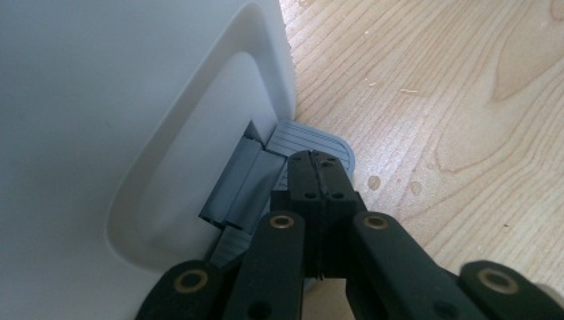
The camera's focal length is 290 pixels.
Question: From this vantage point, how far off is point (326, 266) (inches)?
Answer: Around 3.1 in.

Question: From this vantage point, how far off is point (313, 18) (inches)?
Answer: Around 6.9 in.

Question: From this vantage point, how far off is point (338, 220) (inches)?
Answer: Around 3.0 in.

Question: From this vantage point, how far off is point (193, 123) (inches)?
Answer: Around 3.0 in.

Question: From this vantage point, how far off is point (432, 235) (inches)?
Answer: Around 4.3 in.

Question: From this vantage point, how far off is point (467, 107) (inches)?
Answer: Around 5.1 in.

